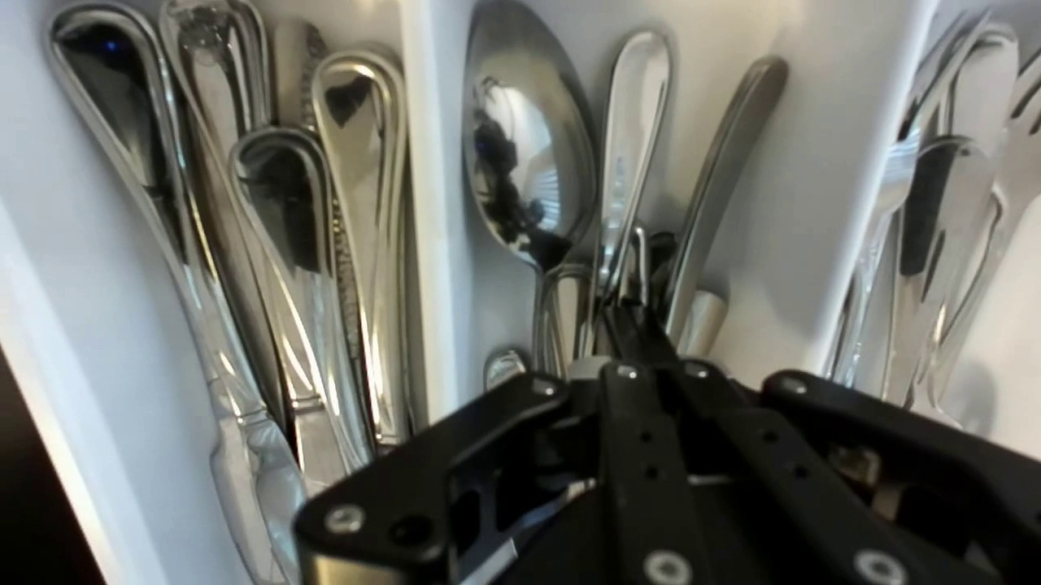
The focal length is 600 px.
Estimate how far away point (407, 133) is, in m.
0.140
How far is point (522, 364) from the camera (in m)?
0.180
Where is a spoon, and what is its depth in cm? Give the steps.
Location: (529, 165)
Endpoints: (470, 191), (595, 174)
Size in pixels = √((595 − 470)² + (191 − 174)²) = 126 px
Actual size ≈ 3.2 cm
Distance from the camera = focal length × actual size / size in pixels = 600 × 3.2 / 126 = 15.2 cm
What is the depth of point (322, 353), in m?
0.165
